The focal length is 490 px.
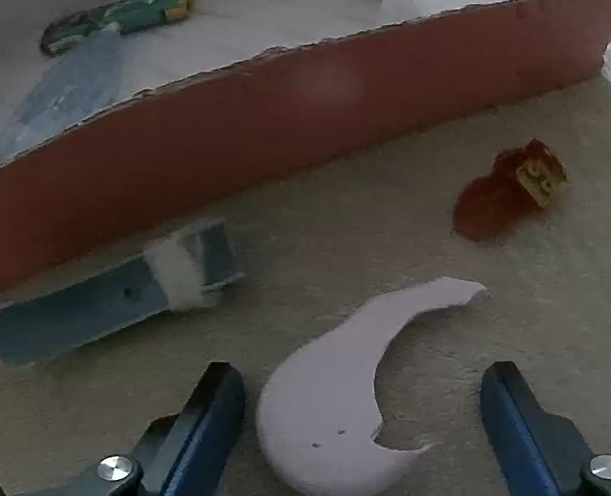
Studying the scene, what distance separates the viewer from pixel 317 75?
12.4 cm

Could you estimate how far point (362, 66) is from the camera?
127 mm

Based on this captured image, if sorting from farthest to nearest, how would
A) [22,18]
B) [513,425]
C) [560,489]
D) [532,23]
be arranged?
[22,18]
[532,23]
[513,425]
[560,489]

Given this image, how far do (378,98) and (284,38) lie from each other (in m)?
0.07

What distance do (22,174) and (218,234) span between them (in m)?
0.06

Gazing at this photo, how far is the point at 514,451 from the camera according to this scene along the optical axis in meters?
0.09

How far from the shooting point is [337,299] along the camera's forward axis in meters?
0.14

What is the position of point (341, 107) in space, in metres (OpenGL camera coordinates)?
(0.010, 0.040, -0.138)

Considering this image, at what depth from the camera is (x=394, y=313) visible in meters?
0.13

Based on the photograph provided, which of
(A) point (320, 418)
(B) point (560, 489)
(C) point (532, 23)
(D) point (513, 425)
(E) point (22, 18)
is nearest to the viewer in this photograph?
(B) point (560, 489)

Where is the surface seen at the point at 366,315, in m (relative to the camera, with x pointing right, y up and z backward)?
(0.016, -0.018, -0.127)

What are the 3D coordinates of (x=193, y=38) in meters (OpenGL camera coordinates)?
(-0.051, 0.091, -0.199)

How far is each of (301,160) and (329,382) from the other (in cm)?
7.1

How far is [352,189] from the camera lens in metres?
0.15

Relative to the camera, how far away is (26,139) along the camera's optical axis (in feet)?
0.55

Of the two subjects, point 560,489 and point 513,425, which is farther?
point 513,425

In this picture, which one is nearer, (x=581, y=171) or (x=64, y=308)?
(x=64, y=308)

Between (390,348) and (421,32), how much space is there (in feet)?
0.28

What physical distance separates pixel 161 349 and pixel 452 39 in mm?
121

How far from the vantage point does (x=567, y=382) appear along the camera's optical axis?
4.54 inches

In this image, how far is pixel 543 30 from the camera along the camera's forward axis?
0.14m

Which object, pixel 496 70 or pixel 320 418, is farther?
pixel 496 70
